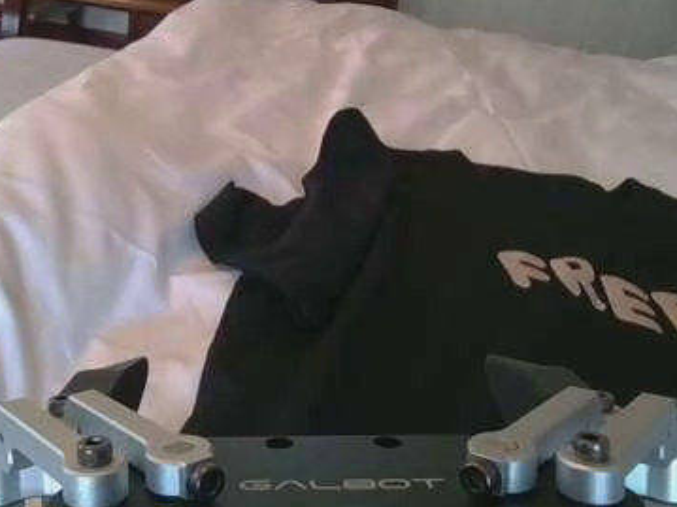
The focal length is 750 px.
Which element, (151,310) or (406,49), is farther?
(406,49)

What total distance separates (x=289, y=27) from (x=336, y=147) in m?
0.833

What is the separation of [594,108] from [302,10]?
0.661m

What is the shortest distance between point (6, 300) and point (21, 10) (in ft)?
5.165

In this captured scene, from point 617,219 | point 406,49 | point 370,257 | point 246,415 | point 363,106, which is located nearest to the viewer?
point 246,415

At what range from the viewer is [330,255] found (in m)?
0.466

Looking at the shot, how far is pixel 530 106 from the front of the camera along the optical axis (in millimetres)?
1047

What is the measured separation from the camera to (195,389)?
1.189 ft

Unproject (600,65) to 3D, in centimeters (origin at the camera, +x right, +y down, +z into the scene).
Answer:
(53.7, -38.9, 155.0)

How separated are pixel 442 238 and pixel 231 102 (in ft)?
1.062

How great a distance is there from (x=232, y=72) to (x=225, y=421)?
597mm

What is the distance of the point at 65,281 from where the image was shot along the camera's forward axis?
0.396 metres

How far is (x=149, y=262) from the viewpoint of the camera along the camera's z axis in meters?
0.447

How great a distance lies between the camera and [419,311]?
0.431 meters

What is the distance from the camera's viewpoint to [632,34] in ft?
12.141

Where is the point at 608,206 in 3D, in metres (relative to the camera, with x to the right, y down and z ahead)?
(0.227, -0.041, 0.649)

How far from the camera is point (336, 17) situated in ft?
4.753

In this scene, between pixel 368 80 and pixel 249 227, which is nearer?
pixel 249 227

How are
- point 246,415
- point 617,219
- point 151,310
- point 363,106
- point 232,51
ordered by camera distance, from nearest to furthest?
1. point 246,415
2. point 151,310
3. point 617,219
4. point 363,106
5. point 232,51

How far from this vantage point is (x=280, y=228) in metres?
0.518

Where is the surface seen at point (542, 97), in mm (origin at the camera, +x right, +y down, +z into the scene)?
(299, -232, 1109)

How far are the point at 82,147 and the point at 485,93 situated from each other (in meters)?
0.670

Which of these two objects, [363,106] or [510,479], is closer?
[510,479]
